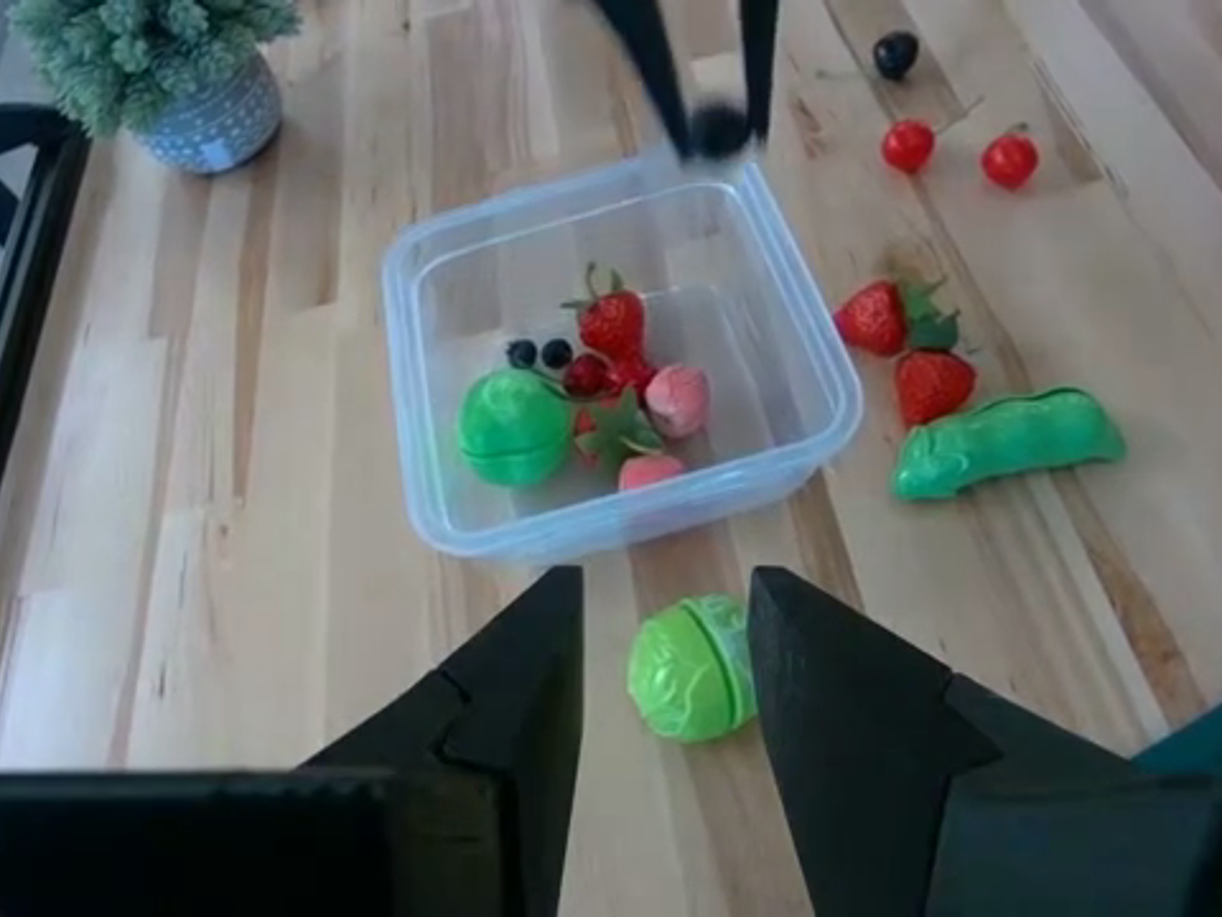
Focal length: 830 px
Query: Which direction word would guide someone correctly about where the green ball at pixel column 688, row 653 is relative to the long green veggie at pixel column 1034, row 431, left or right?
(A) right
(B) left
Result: B
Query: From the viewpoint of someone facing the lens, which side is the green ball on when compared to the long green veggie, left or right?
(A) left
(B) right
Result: B
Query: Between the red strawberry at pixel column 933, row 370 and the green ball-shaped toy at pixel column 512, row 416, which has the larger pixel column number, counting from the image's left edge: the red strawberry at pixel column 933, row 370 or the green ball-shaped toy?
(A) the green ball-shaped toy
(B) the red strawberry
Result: B
